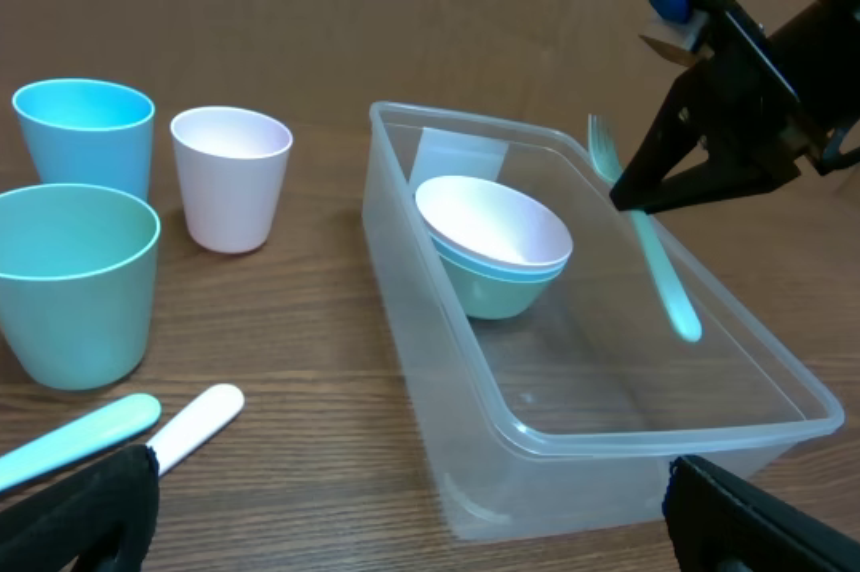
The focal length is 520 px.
(1) Would a person facing the camera need to reach to their right to get the white cup?
Solution: yes
(2) Suppose I mirror this picture across its vertical axis. Would the white cup then appear on the left or right?
Solution: right
